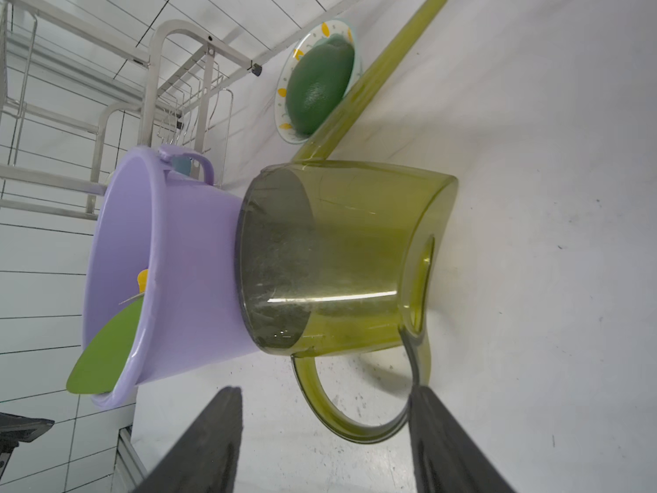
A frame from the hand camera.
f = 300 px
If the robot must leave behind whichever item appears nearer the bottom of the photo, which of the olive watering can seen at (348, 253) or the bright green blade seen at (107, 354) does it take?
The olive watering can
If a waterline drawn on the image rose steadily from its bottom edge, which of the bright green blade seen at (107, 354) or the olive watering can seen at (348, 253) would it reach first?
The bright green blade
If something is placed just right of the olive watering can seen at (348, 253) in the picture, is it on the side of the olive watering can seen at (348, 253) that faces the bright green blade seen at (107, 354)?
No
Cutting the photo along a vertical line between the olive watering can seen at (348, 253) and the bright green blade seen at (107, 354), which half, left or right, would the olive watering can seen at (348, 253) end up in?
Right
